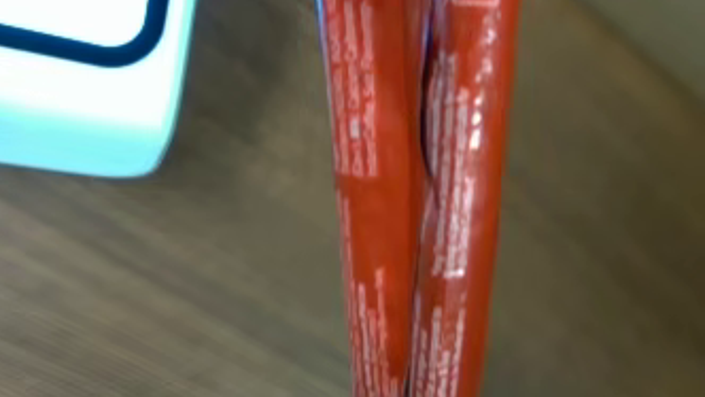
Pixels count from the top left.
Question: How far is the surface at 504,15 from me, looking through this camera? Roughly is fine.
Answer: 3 inches

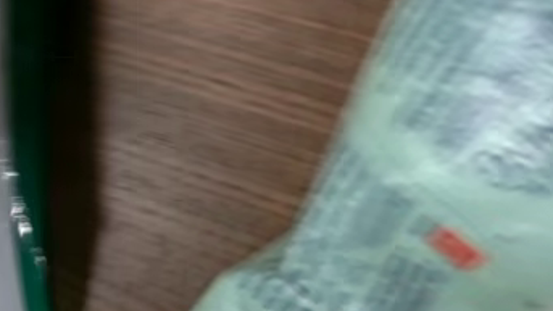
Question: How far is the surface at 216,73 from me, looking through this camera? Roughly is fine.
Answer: 4 inches

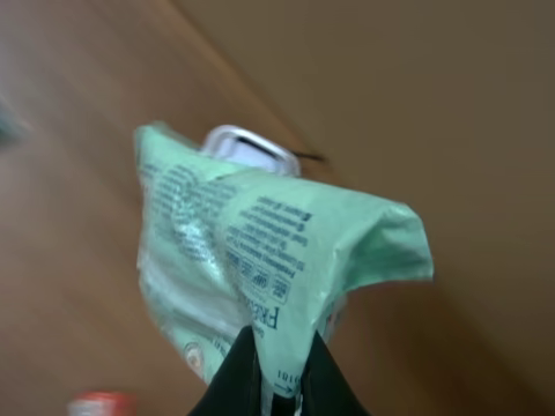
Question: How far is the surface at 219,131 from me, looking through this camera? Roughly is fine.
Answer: 15 inches

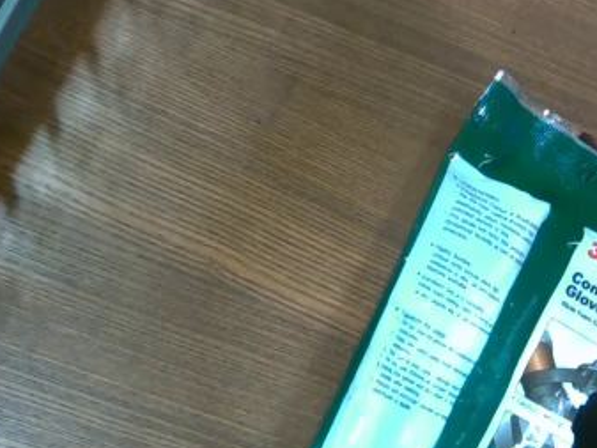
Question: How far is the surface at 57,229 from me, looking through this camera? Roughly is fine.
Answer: 10 inches

